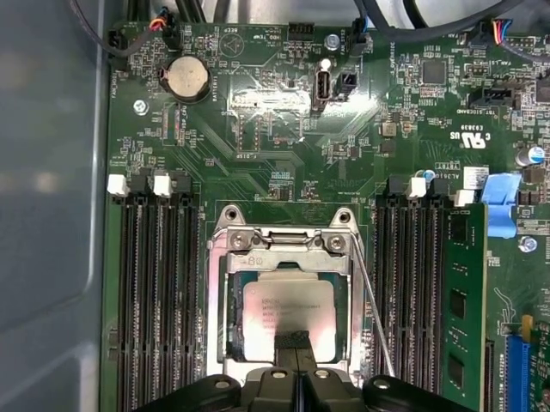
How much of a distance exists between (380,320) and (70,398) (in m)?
0.147

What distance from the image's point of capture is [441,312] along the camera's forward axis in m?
0.163

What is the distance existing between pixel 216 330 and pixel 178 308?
0.021 metres

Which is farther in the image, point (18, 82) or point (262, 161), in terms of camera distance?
point (262, 161)

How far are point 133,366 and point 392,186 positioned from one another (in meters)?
0.149

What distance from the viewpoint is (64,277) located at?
0.141 m

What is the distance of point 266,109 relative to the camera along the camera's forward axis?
0.556 feet

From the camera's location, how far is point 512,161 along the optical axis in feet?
0.558

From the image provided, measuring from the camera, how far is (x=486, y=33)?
6.27 inches

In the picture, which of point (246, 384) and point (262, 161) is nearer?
point (246, 384)

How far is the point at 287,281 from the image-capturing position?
0.524ft

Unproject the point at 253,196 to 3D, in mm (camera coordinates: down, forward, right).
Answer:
(-6, 168, -9)

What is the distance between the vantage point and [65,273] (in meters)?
0.141

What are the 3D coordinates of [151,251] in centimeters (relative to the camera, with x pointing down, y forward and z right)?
(2.0, 16.4, -5.9)

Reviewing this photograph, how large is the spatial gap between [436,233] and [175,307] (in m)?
0.131

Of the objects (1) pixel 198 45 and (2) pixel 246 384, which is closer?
(2) pixel 246 384

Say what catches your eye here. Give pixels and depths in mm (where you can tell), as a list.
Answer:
- coin battery (187, 77): 163 mm
- green memory stick (468, 293): 145 mm
- thin wire locking lever (375, 313)
- cpu cover (284, 256): 162 mm

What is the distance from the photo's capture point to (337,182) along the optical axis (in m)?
0.169
